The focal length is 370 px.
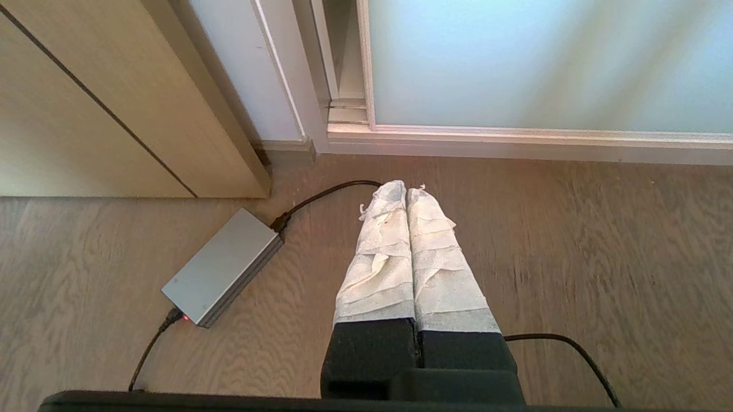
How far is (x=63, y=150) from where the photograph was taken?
631 millimetres

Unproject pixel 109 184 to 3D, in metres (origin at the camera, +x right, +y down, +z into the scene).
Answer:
(-0.513, -0.055, 0.737)

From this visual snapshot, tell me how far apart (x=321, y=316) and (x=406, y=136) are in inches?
15.85

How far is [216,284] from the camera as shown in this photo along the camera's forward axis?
666mm

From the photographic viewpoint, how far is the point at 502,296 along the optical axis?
0.703m

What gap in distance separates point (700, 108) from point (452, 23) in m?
0.505

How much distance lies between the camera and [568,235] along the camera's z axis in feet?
2.442

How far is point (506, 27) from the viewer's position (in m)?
0.550

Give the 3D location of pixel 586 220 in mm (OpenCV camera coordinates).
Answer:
(446, 16, 756)

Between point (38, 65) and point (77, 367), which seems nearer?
point (38, 65)

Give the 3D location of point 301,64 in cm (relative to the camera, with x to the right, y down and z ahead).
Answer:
(-10.7, -23.9, 60.4)

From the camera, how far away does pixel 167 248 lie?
0.768 metres

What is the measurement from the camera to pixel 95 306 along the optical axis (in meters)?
0.722

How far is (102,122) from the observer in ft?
1.817

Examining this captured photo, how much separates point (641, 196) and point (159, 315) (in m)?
0.995

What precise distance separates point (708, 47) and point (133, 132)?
0.886m

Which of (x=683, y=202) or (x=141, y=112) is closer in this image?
(x=141, y=112)

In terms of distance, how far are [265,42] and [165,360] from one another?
23.02 inches

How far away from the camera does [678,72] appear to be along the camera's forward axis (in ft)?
1.983

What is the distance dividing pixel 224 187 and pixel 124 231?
256 millimetres
